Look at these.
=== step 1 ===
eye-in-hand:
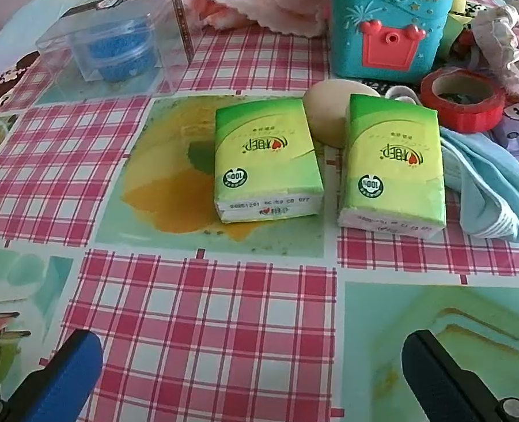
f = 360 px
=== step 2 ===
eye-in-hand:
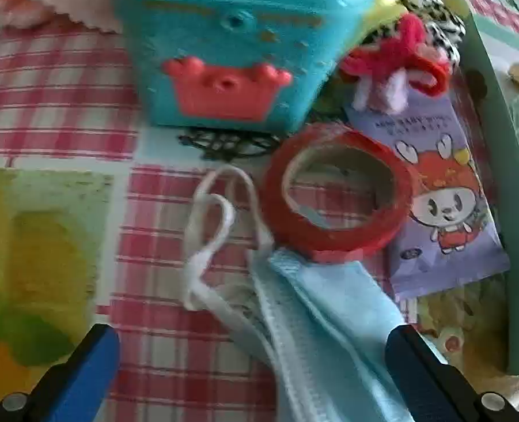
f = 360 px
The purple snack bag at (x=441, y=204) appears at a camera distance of 13.6 centimetres.
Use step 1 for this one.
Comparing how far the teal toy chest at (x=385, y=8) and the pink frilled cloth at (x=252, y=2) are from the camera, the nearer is the teal toy chest.
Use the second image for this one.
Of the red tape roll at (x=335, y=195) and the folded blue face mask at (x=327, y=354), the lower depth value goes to the folded blue face mask.
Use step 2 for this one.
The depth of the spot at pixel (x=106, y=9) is 15.8 centimetres.
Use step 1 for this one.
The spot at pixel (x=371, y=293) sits 14.0 centimetres from the camera.
